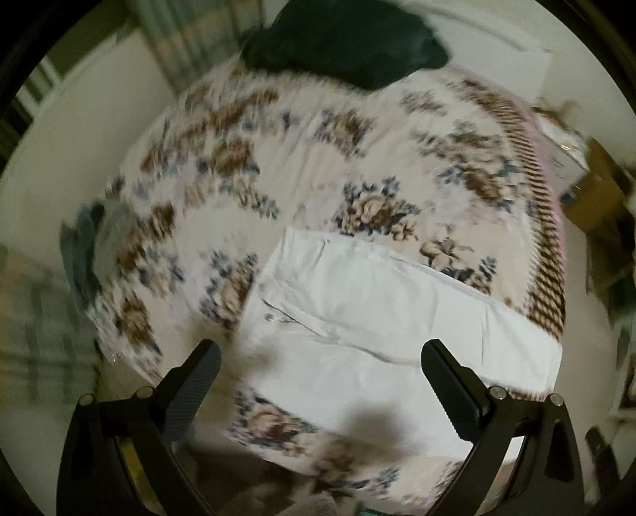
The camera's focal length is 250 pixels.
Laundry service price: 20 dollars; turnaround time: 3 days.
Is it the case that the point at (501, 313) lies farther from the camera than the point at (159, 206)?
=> No
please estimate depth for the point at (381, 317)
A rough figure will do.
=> The z-distance from the camera to the point at (381, 317) is 62 centimeters.
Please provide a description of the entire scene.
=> A bed covered with a cream floral bedspread fills most of the view, with a dark green pillow at its far end and a folded white cloth laid on top. Greyish fabric hangs at the left edge of the bed, and plaid curtains are visible on the left side. Two black gripper fingers extend into view from the bottom.
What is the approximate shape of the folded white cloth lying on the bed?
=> The folded white cloth is roughly rectangular.
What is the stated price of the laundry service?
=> 20 dollars
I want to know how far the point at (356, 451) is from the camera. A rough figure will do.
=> Seen from the camera, the point at (356, 451) lies at a depth of 51 centimeters.
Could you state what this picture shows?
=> The picture shows a bed with a floral bedspread and a folded white cloth, viewed from above with two black gripper fingers in the foreground.
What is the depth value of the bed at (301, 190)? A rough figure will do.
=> Relative to the camera, the bed at (301, 190) sits at a depth of 75 centimeters.
